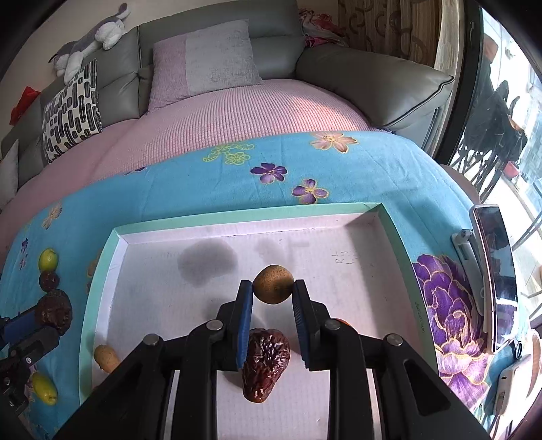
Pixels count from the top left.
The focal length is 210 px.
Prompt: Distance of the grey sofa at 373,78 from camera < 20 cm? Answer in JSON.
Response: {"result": false}

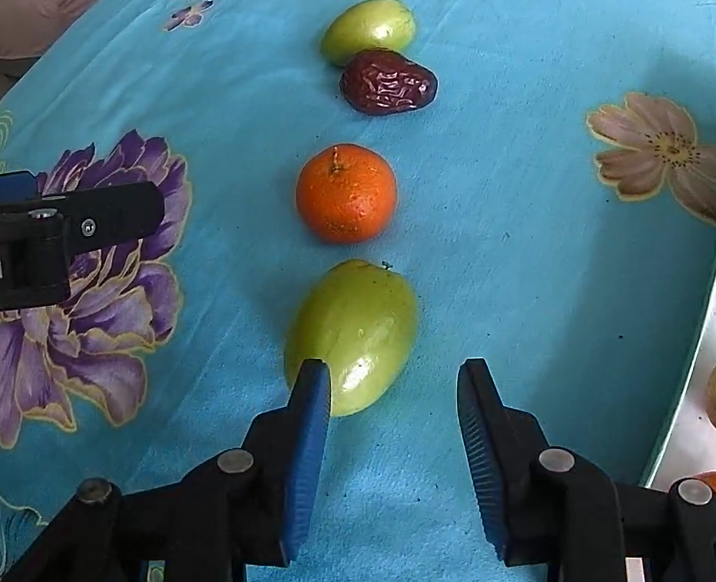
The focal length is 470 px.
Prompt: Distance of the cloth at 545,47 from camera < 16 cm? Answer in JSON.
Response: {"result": false}

